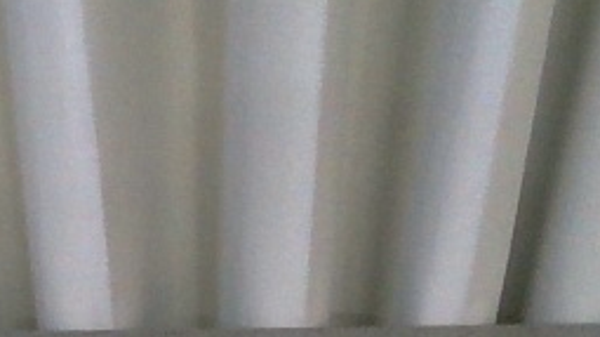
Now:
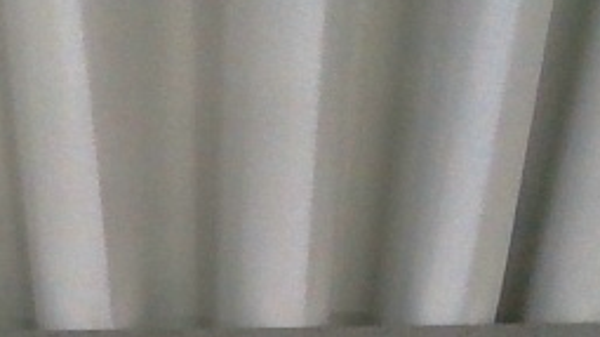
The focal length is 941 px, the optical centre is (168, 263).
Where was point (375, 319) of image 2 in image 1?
[376, 320]
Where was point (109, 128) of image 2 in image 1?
[110, 128]
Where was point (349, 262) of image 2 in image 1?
[350, 263]
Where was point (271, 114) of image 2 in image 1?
[273, 114]
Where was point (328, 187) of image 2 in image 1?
[329, 187]
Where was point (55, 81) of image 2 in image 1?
[56, 81]
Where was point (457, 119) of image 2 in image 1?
[458, 119]
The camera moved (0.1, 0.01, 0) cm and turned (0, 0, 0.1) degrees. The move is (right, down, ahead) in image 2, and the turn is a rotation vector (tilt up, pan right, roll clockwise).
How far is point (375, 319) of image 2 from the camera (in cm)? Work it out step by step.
Match in image 1: (376, 320)
Lens distortion: small
Corrected for the turn = (376, 320) rotated by (0, 0, -0.1) degrees = (376, 320)
Shift in x = 376 - 375 = 1 px, too small to triangulate
Depth: about 71.4 cm
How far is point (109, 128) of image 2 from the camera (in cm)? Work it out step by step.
Match in image 1: (110, 128)
Lens distortion: small
Corrected for the turn = (110, 128) rotated by (0, 0, -0.1) degrees = (110, 128)
Shift in x = 110 - 109 = 1 px, too small to triangulate
Depth: about 59.2 cm
